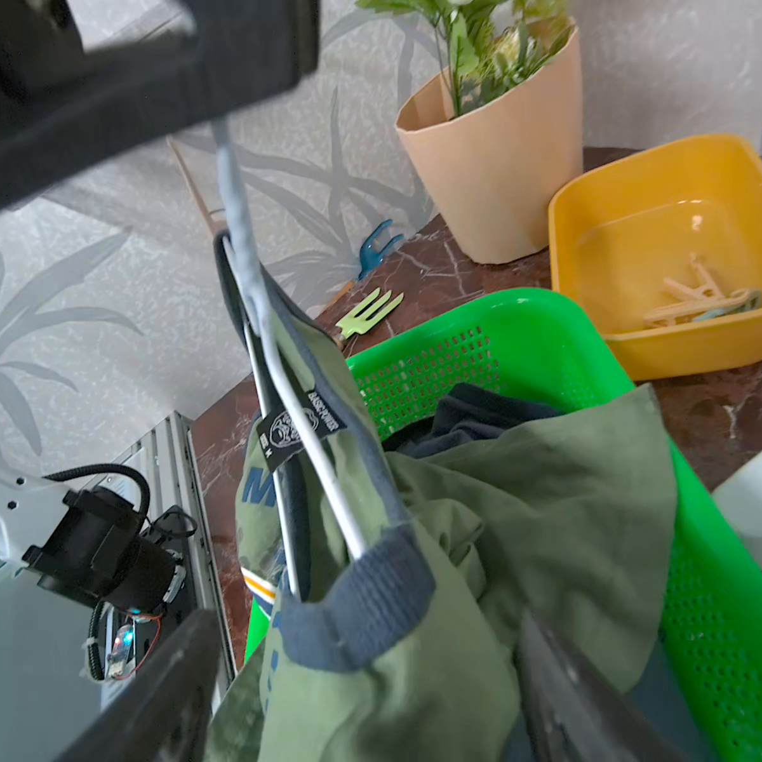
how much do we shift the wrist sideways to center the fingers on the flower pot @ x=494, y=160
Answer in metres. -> 0.13 m to the right
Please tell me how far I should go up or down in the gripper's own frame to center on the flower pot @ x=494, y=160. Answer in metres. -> 0.08 m up
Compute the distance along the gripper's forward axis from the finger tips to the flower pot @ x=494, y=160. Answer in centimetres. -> Approximately 42 cm
